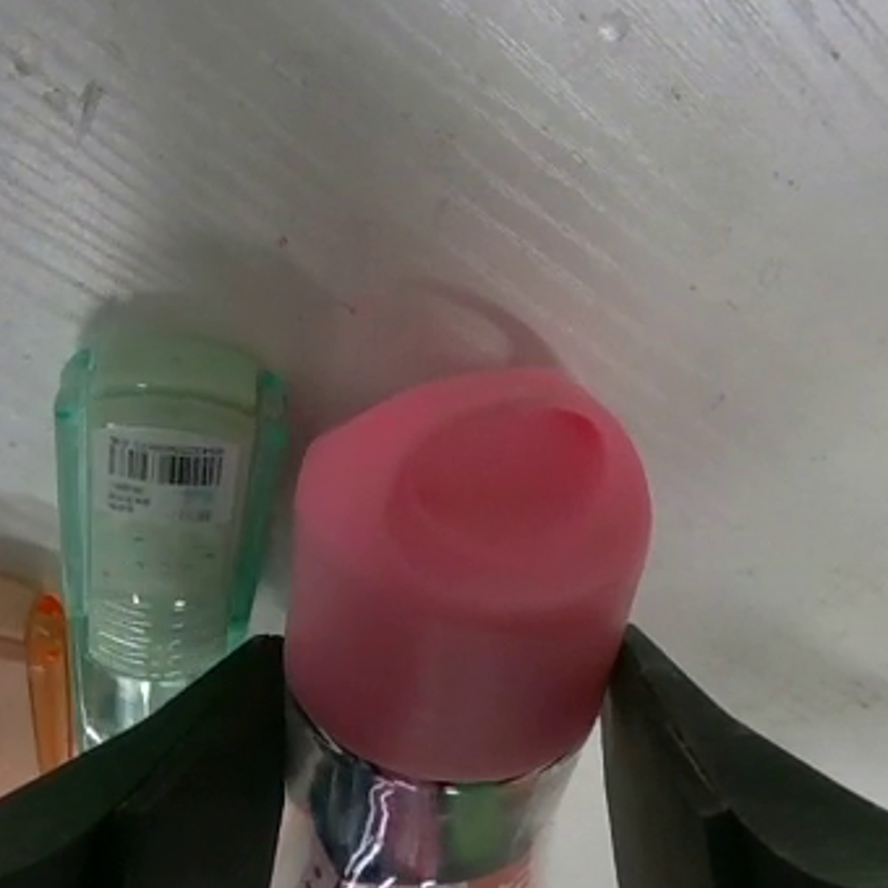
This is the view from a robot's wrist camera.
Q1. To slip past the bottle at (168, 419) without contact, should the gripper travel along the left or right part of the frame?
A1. Right.

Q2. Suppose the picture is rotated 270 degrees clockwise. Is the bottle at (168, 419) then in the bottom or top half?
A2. Bottom.

